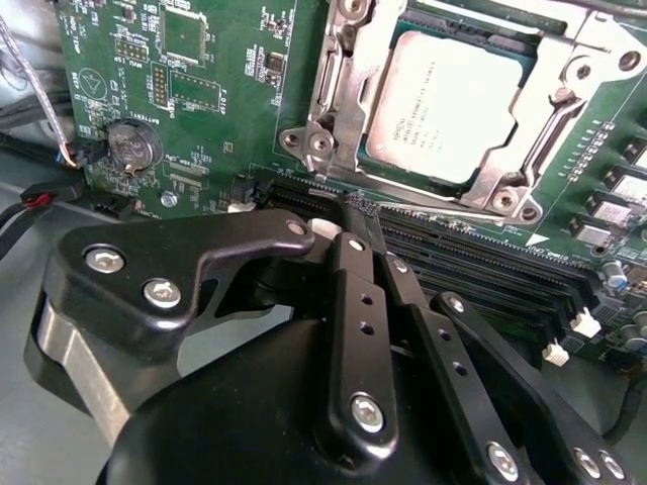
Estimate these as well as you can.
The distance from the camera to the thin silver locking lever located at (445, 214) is 15.9 centimetres.
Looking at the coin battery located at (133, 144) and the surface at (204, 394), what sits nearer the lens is the surface at (204, 394).
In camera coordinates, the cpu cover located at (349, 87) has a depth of 13.2 centimetres.
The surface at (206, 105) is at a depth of 15.6 centimetres.
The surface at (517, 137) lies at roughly 13.0 centimetres from the camera.
